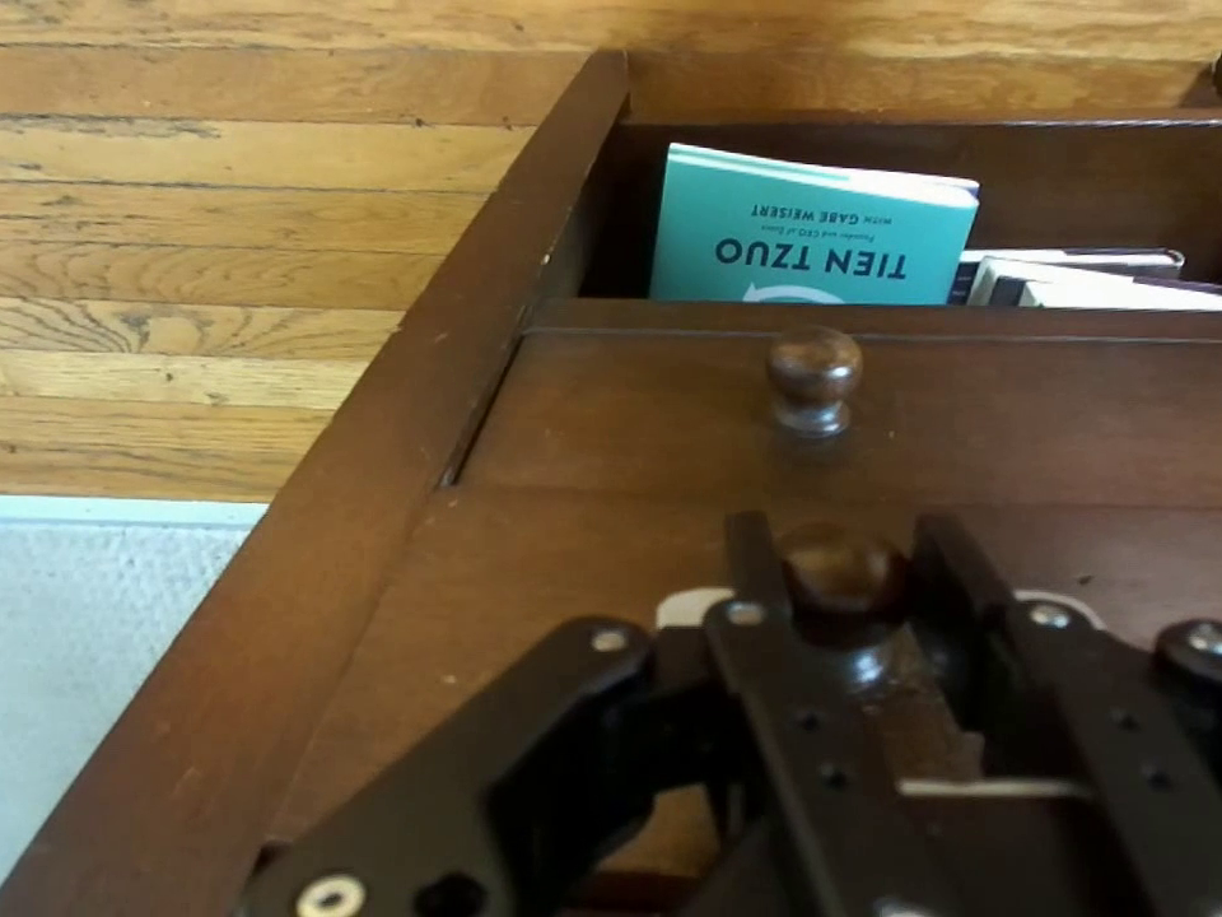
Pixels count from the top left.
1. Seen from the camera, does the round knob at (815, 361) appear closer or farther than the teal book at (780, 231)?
closer
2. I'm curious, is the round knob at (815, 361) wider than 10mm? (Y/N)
Y
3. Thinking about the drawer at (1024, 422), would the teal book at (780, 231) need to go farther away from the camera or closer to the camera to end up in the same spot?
closer
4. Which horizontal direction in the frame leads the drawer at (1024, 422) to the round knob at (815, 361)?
left
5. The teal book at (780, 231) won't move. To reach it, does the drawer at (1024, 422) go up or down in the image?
up
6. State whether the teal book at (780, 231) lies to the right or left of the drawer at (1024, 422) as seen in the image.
left
